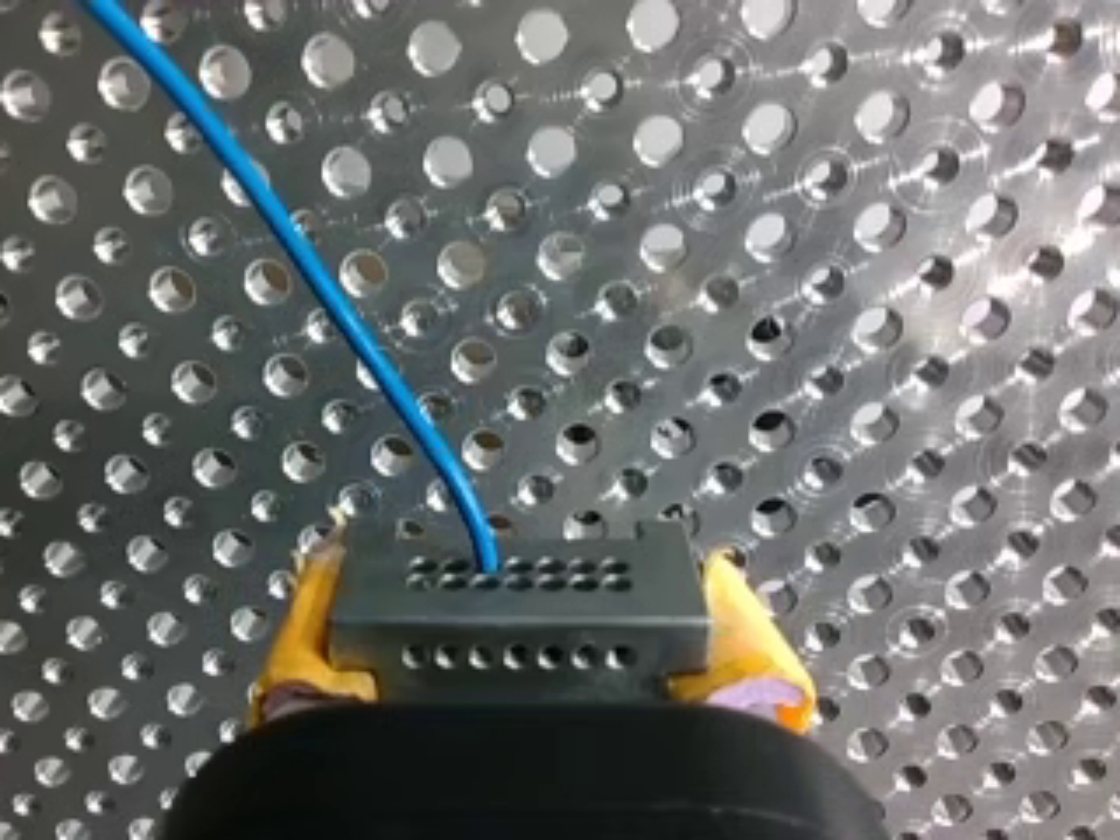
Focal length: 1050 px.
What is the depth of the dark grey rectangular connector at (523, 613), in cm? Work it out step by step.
True span ≈ 4.1 cm
Edges: (333, 618), (704, 609)
Span in pixels = √((704 − 333)² + (618 − 609)²) = 371 px
Distance = focal length × true span ÷ span in pixels = 1050 × 4.1 ÷ 371 = 11.6 cm
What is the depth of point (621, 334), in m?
0.21
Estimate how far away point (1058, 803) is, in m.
0.25
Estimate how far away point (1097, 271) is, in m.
0.20
